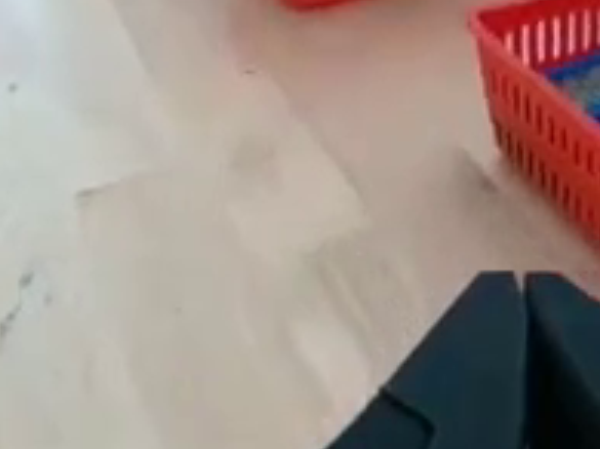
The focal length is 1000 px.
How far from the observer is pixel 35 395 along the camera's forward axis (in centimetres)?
31.0

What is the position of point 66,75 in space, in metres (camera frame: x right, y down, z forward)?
(-0.099, -0.065, 0.442)

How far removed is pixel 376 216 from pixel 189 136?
89mm

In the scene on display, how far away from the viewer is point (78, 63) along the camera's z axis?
45.0 cm

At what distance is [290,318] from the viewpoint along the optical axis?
0.326 meters

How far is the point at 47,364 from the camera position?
31.9 centimetres

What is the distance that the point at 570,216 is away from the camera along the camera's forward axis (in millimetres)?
341

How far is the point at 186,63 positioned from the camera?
1.461ft

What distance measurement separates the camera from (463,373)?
3.10 inches

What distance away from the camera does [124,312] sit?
13.13 inches

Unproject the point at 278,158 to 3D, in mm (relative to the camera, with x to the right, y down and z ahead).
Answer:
(-7, -26, 389)

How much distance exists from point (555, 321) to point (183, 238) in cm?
27.7

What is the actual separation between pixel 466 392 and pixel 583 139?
0.246 m

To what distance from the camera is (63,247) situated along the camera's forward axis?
1.177ft

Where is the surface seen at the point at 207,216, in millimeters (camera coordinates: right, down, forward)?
(-32, -3, 366)

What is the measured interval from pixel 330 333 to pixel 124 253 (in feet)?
0.265
